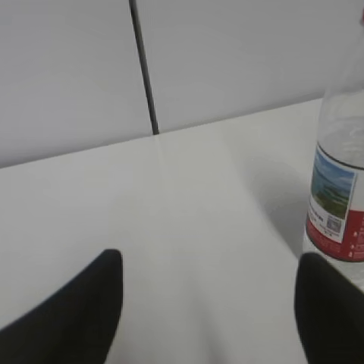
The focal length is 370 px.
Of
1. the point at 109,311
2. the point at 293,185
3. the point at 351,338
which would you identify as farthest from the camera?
the point at 293,185

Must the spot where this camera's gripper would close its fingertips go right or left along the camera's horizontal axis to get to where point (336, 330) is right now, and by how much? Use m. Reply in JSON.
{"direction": "right", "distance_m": 0.027}

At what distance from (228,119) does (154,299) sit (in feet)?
1.049

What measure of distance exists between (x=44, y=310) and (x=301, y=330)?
0.074 m

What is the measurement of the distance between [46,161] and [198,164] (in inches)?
7.66

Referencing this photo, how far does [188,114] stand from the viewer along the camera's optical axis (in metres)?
0.524

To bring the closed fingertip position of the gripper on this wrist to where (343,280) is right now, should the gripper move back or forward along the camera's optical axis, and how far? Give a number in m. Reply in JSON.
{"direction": "back", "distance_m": 0.024}

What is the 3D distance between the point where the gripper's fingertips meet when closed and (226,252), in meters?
0.217

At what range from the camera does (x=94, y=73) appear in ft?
1.514

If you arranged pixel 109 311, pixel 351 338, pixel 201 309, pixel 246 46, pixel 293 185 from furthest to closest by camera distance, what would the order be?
pixel 246 46
pixel 293 185
pixel 201 309
pixel 109 311
pixel 351 338

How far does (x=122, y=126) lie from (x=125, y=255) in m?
0.222

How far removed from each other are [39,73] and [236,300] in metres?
0.341

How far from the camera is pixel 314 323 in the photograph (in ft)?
0.335

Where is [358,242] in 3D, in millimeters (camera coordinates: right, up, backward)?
(122, -42, -254)

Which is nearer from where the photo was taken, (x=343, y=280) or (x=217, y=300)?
(x=343, y=280)

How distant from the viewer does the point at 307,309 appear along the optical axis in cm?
10.7

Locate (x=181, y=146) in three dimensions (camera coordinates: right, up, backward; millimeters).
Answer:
(-1, 46, -486)

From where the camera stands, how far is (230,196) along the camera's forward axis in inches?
15.54

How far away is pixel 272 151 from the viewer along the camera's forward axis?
1.499ft

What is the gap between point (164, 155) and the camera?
0.472 metres

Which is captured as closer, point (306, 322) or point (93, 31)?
point (306, 322)

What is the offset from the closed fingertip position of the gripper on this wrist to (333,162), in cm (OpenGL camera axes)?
(8.6, 4.0, -11.0)

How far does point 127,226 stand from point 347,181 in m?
0.219

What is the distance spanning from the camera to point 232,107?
537mm

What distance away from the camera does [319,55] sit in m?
0.525

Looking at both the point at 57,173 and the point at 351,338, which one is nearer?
the point at 351,338

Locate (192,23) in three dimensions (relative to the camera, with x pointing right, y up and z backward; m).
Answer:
(0.014, 0.195, -0.453)
